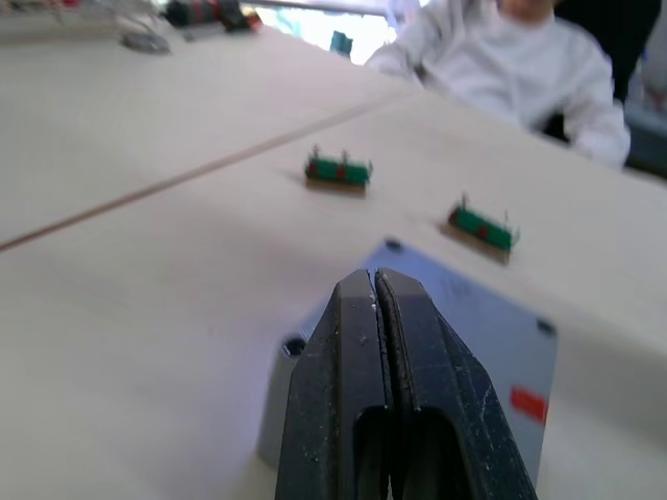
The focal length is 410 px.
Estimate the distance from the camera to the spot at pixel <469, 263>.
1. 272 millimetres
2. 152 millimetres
1
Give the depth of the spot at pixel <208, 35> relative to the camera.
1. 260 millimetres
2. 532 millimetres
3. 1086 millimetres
2
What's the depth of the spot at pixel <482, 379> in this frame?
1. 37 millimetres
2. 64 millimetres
2
